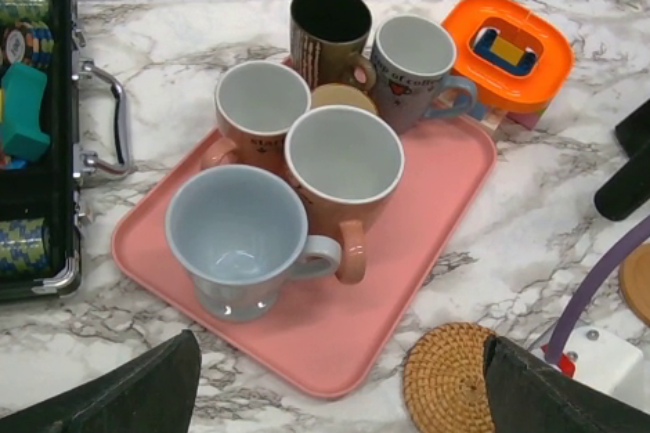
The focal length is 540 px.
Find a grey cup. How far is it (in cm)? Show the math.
Pixel: (412, 50)
Endpoints: (390, 20), (435, 118)
Size in pixels = sqrt((435 - 390)**2 + (118 - 20)**2) = 108 px
Actual size ~ 9.4 cm
Distance = focal length * actual size / size in pixels = 540 * 9.4 / 108 = 47.0 cm
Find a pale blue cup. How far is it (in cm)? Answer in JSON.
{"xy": [241, 241], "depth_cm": 39.2}
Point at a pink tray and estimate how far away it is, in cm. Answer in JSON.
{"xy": [324, 334], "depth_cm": 41.7}
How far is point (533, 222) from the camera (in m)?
0.505
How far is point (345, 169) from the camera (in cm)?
39.7
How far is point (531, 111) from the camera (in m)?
0.500
